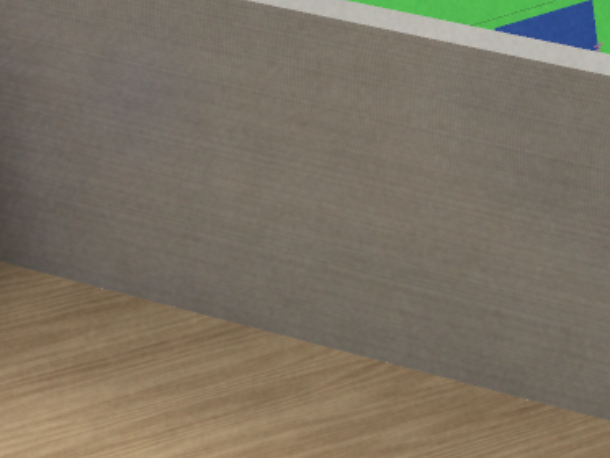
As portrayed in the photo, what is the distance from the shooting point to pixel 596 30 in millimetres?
497

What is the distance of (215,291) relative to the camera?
45.4 cm

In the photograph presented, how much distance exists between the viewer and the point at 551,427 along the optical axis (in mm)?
423

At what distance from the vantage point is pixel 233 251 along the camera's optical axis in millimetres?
440

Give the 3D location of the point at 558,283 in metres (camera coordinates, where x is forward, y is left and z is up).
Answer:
(0.399, -0.071, -0.015)

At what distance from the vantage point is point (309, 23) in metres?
0.376

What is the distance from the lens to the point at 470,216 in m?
0.396

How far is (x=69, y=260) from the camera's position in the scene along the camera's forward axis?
0.471 meters

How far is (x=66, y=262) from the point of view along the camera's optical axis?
0.472 meters

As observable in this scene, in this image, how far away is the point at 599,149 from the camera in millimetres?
366
